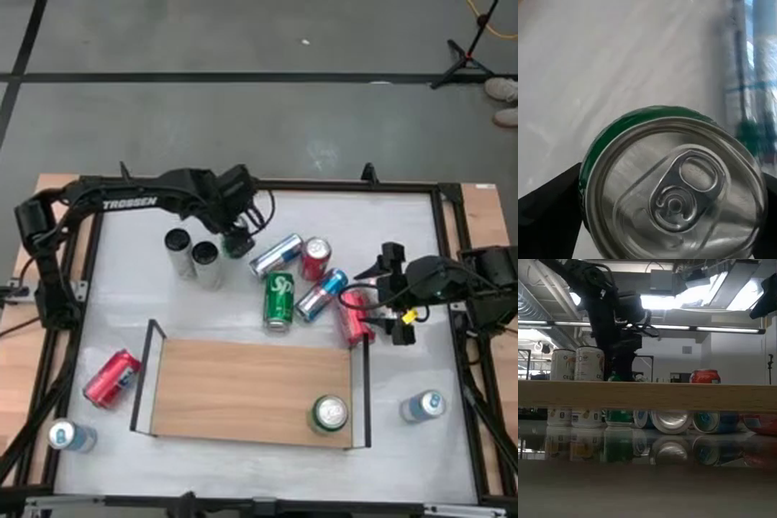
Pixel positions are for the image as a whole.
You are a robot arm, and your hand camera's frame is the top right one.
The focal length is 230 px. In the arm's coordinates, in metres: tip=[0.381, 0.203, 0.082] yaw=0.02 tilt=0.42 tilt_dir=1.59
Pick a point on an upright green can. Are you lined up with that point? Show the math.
Upright green can: at (673, 194)
Spot straight below the gripper: (653, 172)
Gap right in the image ≈ 0.003 m
Gap up in the image ≈ -0.004 m
Image right, in the arm's axes = (cos(yaw), sin(yaw)) = (cos(0.02), sin(0.02)) = (1.000, 0.020)
Image up, in the arm's axes = (-sin(yaw), cos(yaw)) = (-0.020, 1.000)
Move = gap right * image right + gap up * image up = 0.003 * (1.000, 0.020) + (-0.004) * (-0.020, 1.000) = (0.003, -0.004) m
New position = tip + move = (0.381, 0.203) + (0.003, -0.004) = (0.384, 0.199) m
Length of the move = sqrt(0.003^2 + (-0.004)^2) = 0.005 m
Lined up (within 0.02 m)? 0.005 < 0.02, so yes
